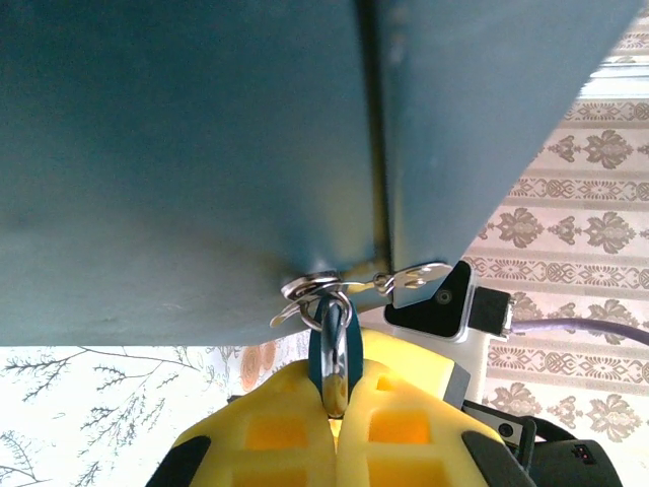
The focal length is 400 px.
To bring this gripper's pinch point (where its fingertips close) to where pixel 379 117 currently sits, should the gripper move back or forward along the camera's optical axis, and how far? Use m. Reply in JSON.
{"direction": "back", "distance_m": 0.050}

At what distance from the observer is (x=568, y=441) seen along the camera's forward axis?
0.21 m

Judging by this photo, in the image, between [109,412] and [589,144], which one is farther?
[589,144]

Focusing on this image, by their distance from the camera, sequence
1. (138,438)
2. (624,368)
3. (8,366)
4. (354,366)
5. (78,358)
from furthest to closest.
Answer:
(624,368)
(138,438)
(78,358)
(8,366)
(354,366)

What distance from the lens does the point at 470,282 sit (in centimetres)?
20.4

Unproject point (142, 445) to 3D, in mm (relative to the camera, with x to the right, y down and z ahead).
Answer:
(-80, 87, 169)

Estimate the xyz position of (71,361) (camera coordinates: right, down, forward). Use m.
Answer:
(-0.085, 0.039, 0.129)

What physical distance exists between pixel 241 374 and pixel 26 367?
17.1 centimetres

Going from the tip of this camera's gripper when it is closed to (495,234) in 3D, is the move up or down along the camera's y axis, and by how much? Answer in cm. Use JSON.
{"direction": "up", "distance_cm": 5.0}

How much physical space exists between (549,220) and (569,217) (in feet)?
0.10

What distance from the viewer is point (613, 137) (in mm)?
652

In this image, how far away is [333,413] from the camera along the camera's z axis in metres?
0.07

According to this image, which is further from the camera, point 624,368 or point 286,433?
point 624,368

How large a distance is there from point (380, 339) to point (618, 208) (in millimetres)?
685

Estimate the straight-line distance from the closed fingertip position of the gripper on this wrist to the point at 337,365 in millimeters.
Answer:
18

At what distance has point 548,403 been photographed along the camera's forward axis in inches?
23.59

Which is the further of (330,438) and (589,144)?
(589,144)

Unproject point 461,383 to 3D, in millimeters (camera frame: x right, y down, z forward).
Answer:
(49, 51, 144)

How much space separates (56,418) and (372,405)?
11.1 centimetres

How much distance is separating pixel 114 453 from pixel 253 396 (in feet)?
0.37

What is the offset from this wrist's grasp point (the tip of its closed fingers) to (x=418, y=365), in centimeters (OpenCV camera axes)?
(2.7, 0.4, 3.2)

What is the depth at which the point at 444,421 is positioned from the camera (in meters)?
0.07

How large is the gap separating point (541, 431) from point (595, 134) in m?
0.62

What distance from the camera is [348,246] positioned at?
0.253ft

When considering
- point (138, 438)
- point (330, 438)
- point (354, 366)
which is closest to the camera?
point (330, 438)

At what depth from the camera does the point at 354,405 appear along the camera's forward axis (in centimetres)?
7.3

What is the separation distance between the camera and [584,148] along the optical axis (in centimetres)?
65.7
